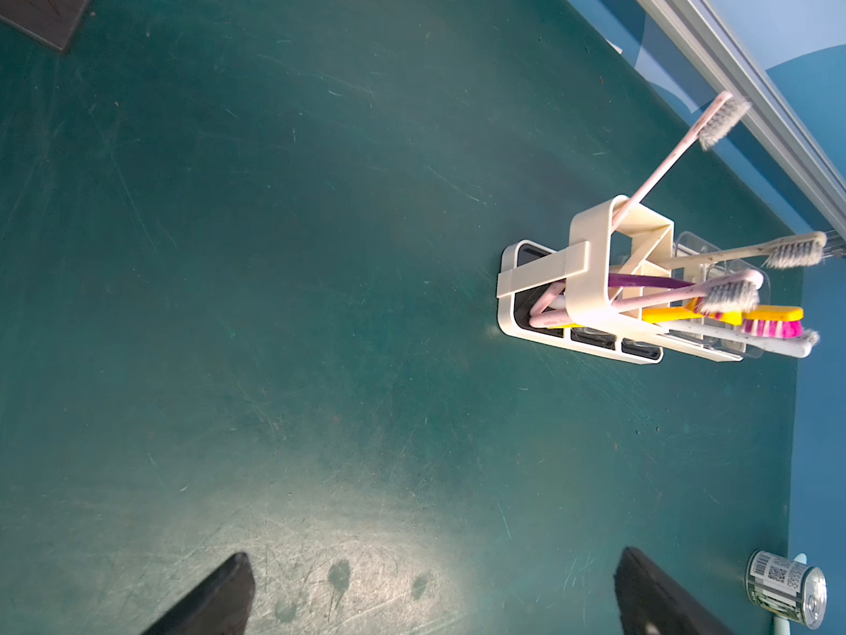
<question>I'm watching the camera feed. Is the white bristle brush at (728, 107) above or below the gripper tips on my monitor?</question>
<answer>above</answer>
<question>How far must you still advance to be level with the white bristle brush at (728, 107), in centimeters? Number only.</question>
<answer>15.9</answer>
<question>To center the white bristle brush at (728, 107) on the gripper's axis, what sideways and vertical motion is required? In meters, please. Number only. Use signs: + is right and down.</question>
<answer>0.152, -0.109</answer>
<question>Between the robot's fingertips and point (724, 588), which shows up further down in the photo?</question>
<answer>point (724, 588)</answer>
